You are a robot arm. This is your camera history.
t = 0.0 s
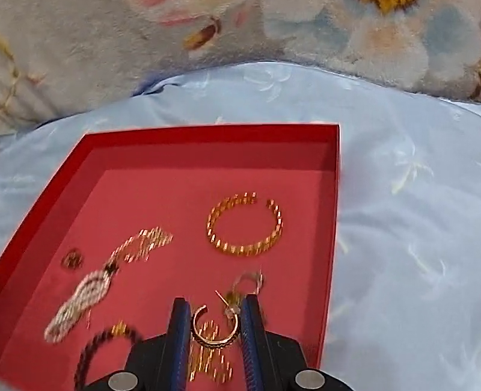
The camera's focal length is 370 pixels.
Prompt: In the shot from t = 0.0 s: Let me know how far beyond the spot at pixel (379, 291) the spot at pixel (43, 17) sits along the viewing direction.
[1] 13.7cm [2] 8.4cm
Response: [1] 13.7cm

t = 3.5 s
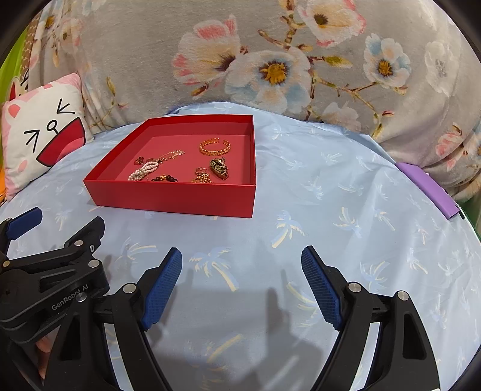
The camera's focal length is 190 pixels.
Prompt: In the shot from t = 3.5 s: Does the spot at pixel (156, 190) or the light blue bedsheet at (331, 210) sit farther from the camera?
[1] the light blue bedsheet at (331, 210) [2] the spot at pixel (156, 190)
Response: [1] the light blue bedsheet at (331, 210)

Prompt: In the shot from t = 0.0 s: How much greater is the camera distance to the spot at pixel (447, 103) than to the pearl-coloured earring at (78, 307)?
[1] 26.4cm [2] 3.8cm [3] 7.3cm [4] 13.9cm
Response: [3] 7.3cm

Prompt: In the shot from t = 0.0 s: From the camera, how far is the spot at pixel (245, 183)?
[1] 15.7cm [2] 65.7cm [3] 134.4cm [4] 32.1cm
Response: [4] 32.1cm

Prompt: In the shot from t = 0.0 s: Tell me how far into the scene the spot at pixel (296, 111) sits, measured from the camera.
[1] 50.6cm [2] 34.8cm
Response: [2] 34.8cm

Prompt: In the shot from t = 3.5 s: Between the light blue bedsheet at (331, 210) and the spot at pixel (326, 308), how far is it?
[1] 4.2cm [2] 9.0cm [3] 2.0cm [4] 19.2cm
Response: [4] 19.2cm

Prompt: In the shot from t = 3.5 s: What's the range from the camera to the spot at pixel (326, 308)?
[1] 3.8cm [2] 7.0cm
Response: [2] 7.0cm

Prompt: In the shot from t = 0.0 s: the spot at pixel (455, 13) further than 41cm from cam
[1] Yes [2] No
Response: [2] No

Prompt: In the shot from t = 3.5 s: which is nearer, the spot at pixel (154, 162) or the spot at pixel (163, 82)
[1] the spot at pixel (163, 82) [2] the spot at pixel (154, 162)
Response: [2] the spot at pixel (154, 162)

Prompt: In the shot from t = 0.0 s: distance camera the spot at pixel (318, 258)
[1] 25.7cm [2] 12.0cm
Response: [1] 25.7cm

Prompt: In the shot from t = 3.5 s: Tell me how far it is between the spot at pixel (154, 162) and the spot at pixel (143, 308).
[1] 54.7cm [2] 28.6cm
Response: [2] 28.6cm

